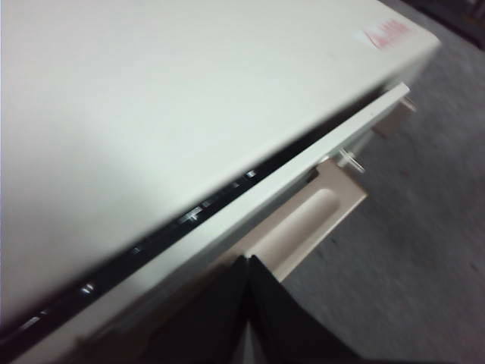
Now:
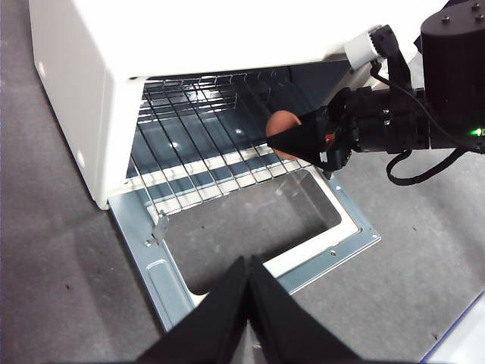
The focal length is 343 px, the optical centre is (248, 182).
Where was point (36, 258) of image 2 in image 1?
out of view
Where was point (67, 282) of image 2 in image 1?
out of view
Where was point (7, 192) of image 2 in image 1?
out of view
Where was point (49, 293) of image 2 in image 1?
out of view
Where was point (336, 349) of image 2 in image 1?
on the gripper
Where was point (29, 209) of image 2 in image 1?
out of view
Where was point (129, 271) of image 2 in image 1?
out of view
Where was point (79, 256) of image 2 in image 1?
out of view
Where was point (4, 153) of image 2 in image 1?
out of view
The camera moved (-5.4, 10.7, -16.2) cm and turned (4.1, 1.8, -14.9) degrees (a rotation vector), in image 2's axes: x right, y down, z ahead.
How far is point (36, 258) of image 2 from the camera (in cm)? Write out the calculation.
Same point in image 1: out of view, so can't triangulate
Depth ≈ 32.1 cm
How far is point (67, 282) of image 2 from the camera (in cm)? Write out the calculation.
Same point in image 1: out of view, so can't triangulate
Depth ≈ 32.0 cm
